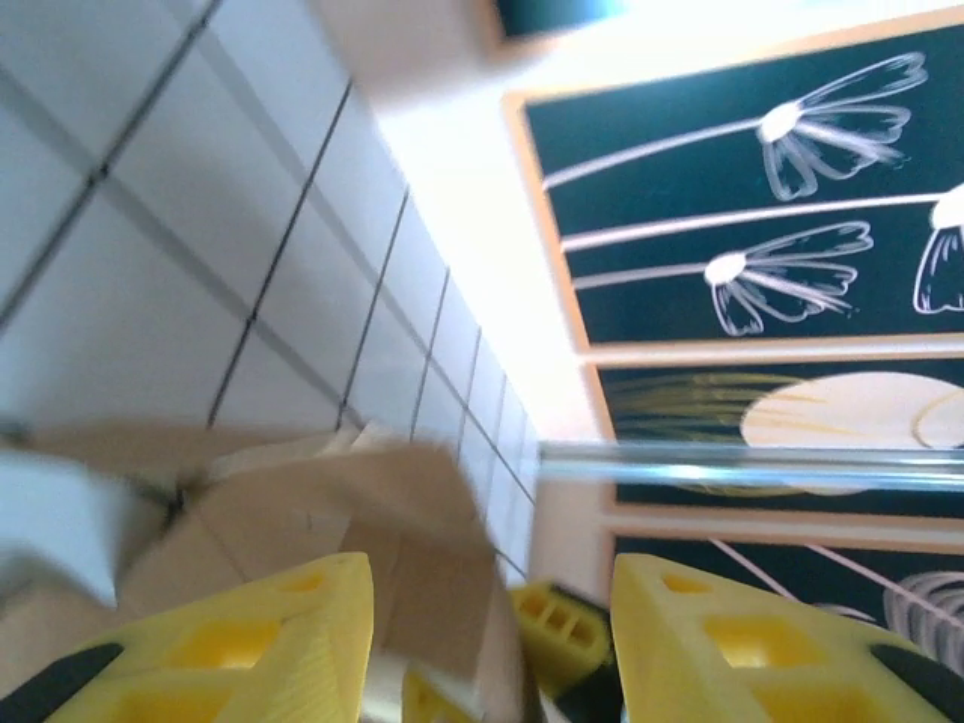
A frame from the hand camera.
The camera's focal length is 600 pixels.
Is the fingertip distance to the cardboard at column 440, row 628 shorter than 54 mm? no
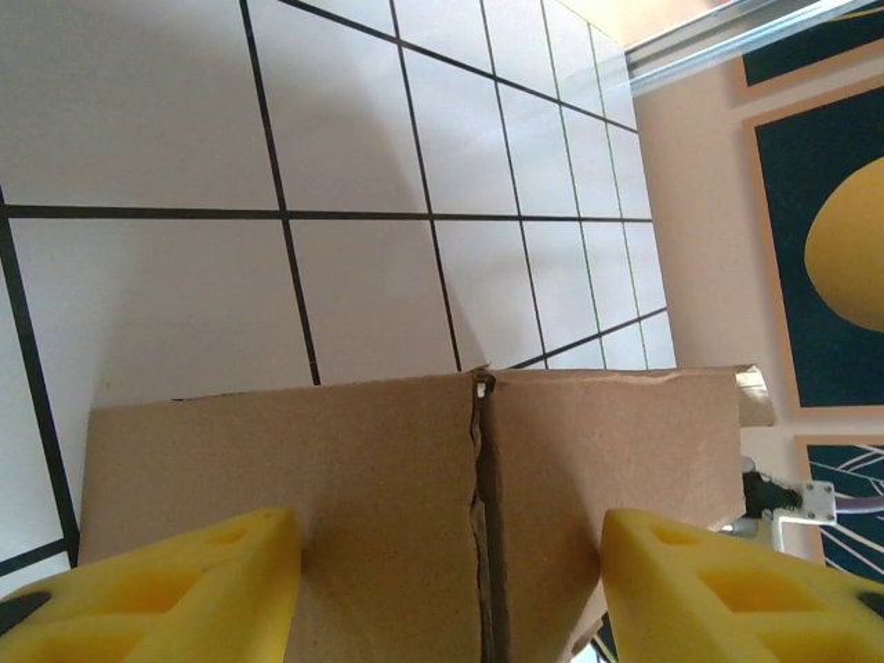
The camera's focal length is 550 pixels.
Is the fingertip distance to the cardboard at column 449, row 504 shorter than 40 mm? yes
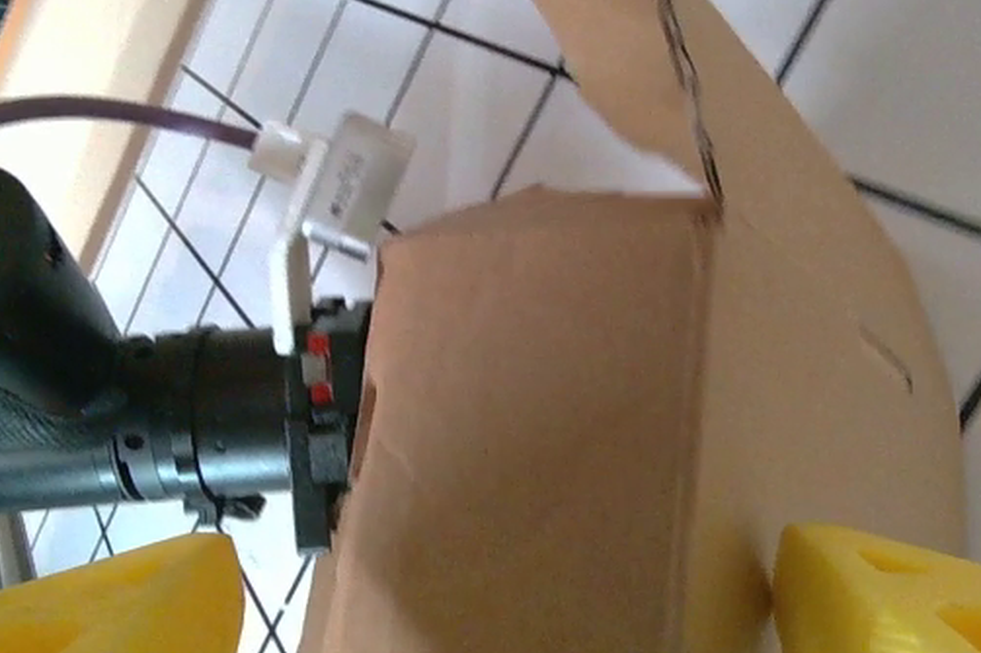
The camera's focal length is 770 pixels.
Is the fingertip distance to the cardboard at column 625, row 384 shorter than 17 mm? no
